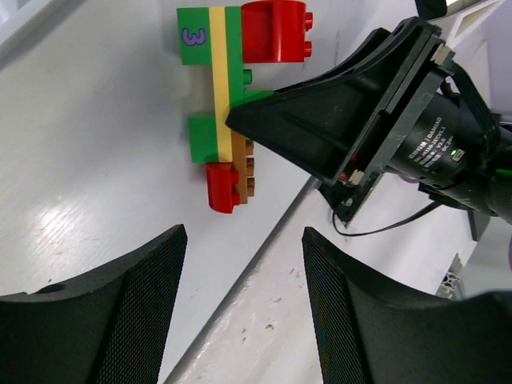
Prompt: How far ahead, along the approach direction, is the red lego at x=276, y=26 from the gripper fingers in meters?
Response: Still 0.10 m.

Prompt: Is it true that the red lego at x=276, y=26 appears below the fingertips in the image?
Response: No.

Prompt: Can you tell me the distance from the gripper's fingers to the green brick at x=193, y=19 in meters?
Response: It measures 0.12 m.

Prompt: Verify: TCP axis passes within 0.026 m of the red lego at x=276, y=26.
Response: No.

